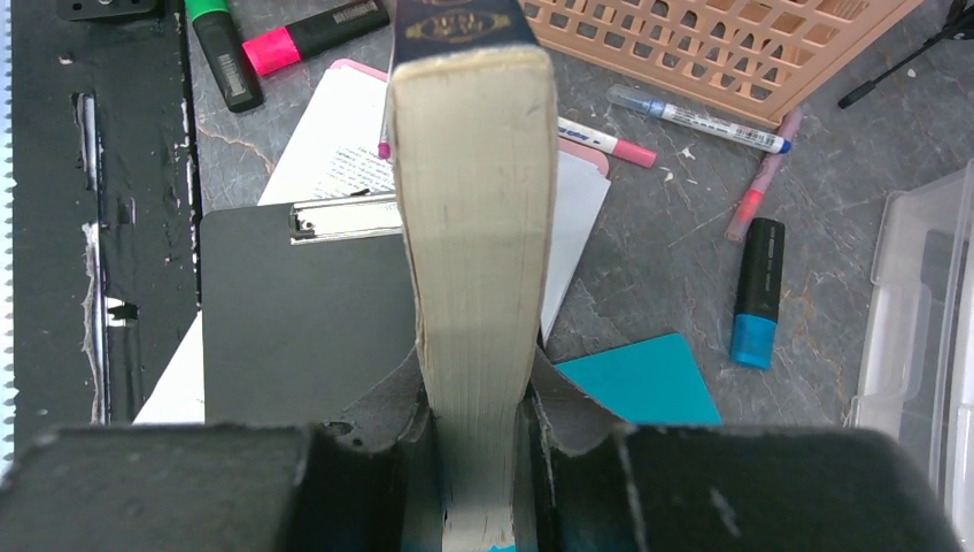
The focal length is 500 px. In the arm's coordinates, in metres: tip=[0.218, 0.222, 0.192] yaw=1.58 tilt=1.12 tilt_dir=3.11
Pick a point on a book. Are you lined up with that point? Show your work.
Book: at (476, 173)
Where the gripper would land, going straight down: (479, 333)
Error right in the image ~ -0.007 m
Error up in the image ~ 0.005 m
Image right, in the arm's axes = (cos(yaw), sin(yaw)) = (cos(1.58), sin(1.58)) = (-0.009, 1.000)
Image up, in the arm's axes = (-sin(yaw), cos(yaw)) = (-1.000, -0.009)
Move = error right * image right + error up * image up = -0.007 * (-0.009, 1.000) + 0.005 * (-1.000, -0.009) = (-0.005, -0.007) m
Target = tip + move = (0.218, 0.222) + (-0.005, -0.007) = (0.213, 0.215) m
Length of the move = sqrt((-0.005)**2 + (-0.007)**2) = 0.009 m
Lined up (within 0.02 m)? 0.009 < 0.02, so yes
